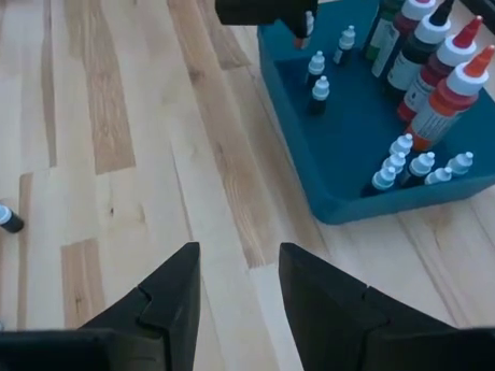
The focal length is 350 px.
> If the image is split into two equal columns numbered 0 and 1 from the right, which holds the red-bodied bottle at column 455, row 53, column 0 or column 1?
column 0
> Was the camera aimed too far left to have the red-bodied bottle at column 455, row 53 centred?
yes
